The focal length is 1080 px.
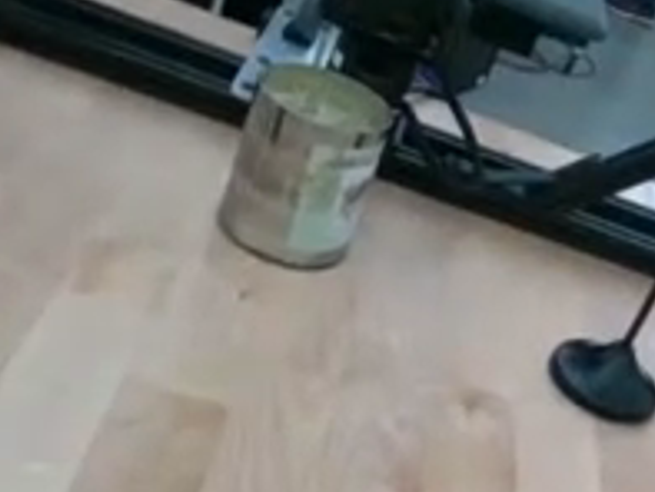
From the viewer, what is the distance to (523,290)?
0.683 m

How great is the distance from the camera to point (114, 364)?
50.6 cm

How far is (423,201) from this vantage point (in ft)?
2.447

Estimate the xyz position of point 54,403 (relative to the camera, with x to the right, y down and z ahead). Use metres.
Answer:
(-0.113, 0.068, 0.473)

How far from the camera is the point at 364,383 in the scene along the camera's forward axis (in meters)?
0.547

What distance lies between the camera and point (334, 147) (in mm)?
589

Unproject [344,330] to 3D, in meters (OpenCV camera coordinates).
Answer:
(0.011, 0.046, 0.584)

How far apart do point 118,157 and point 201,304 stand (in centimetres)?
14.1

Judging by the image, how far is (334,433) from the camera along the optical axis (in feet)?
1.665

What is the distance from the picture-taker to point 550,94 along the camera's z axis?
3.256 metres

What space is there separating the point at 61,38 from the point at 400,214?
245 mm

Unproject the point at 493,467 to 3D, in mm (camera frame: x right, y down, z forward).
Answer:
(82, 109, 518)

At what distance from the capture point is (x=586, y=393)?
0.586 meters

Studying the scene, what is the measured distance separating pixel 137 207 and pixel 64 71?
154 mm

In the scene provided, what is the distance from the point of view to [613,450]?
0.562 m
